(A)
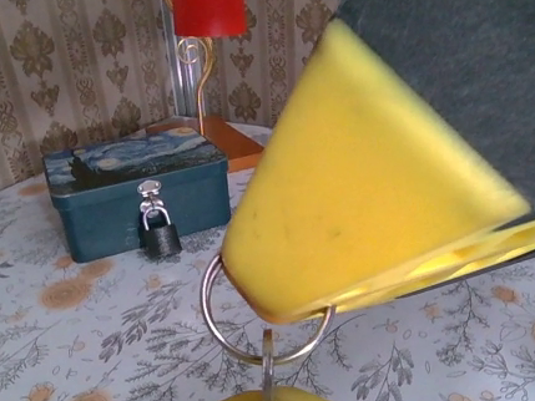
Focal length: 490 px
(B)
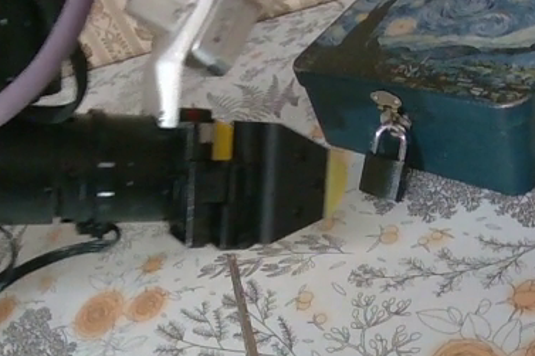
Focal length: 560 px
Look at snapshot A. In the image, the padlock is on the left.
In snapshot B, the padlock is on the right.
